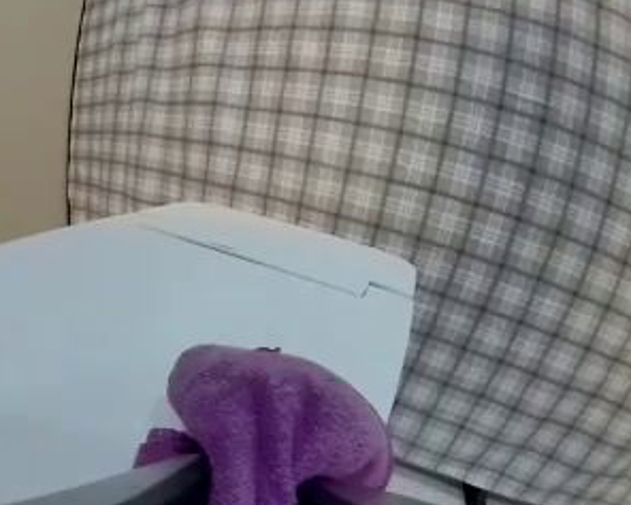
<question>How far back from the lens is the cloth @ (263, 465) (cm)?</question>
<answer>~8.8 centimetres</answer>
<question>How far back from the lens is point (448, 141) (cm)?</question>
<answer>~53.9 centimetres</answer>
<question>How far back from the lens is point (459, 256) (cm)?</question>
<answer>~56.6 centimetres</answer>
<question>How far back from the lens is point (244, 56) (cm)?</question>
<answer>~61.9 centimetres</answer>
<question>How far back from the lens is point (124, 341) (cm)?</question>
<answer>~17.9 centimetres</answer>
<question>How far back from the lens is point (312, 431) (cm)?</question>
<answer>~10.0 centimetres</answer>
